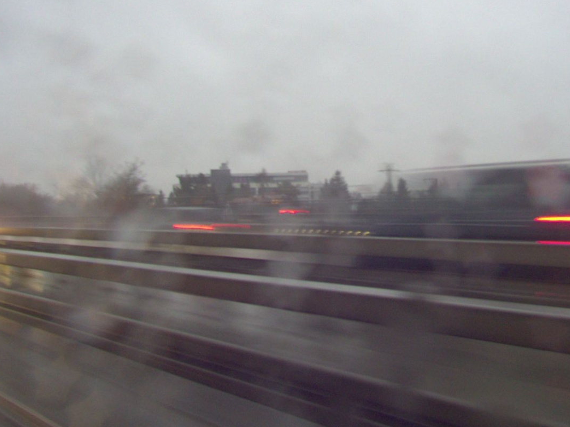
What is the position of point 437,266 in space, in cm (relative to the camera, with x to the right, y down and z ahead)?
(121, 41, 415)

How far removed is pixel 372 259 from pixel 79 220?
127 feet

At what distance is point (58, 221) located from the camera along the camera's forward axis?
42.5 metres

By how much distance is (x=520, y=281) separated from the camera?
389cm

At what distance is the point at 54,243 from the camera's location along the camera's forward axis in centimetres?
890

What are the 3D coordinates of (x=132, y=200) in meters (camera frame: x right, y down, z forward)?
(-20.22, -1.63, 72.69)

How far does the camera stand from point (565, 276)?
3481mm

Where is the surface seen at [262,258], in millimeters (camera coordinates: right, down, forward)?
(-235, 454, 5570)

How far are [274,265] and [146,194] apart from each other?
67606 mm

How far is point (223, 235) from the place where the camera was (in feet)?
49.5

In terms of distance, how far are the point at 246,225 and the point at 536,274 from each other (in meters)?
12.0

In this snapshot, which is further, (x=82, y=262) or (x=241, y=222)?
(x=241, y=222)

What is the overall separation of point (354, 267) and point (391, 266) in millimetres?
570

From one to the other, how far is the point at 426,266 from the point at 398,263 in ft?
0.85

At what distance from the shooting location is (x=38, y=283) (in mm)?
9368

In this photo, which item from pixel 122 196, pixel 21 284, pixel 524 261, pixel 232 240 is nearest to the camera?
pixel 524 261

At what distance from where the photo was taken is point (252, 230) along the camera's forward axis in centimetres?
1538

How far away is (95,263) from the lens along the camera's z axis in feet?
25.7

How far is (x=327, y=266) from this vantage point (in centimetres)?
523

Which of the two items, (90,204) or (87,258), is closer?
(87,258)

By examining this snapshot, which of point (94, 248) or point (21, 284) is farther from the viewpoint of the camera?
point (21, 284)

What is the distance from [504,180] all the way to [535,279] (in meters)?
2.23

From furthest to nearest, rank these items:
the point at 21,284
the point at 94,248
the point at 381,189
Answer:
the point at 21,284, the point at 94,248, the point at 381,189
